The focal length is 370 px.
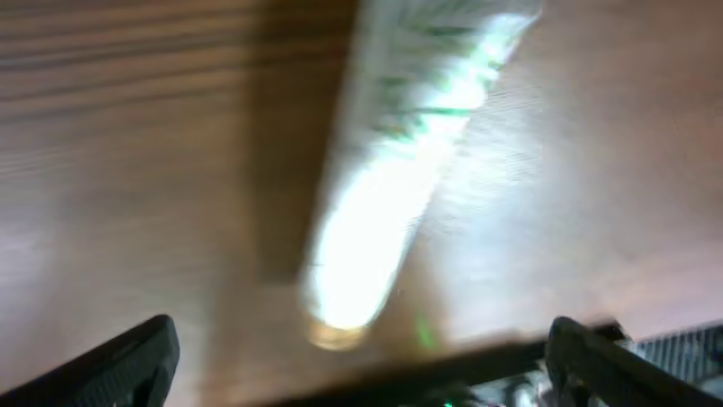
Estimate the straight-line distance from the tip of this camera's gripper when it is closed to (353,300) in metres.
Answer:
0.098

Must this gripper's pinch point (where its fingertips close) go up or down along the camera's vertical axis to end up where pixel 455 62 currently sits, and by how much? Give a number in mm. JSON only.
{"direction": "up", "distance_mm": 78}

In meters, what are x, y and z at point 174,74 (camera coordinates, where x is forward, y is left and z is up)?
(0.153, 0.077, 0.054)

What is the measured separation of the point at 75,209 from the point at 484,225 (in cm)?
23.6

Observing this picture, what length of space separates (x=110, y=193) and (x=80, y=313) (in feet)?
0.334

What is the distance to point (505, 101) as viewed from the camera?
18.9 centimetres

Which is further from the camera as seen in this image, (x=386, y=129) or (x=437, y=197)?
(x=437, y=197)

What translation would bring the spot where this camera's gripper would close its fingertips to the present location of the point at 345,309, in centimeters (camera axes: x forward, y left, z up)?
(10.1, 0.7, -2.2)

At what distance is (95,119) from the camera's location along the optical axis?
0.159 meters

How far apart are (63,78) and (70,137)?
0.090ft

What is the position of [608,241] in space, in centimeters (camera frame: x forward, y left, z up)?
(28.3, -19.5, -3.1)

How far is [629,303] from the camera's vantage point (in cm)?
35.5

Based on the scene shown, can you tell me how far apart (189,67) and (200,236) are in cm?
9.6

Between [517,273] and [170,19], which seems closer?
[170,19]

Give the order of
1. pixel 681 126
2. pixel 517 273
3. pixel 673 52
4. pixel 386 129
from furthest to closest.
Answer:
pixel 517 273, pixel 681 126, pixel 673 52, pixel 386 129

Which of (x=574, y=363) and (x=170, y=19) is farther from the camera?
(x=170, y=19)

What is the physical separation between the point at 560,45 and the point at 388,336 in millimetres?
244

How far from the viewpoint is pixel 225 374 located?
0.992 ft

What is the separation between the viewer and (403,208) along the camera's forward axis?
0.505 feet

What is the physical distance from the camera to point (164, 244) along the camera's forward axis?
207mm

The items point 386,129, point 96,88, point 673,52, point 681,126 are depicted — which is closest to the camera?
point 386,129

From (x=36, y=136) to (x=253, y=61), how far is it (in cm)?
10.1

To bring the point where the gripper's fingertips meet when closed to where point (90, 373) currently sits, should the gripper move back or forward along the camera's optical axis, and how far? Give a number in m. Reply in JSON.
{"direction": "back", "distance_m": 0.028}

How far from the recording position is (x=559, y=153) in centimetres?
21.8

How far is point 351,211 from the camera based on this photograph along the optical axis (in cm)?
15.5

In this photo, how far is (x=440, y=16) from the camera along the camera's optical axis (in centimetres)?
11.1

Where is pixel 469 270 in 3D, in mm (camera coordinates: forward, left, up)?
(274, -83, -51)
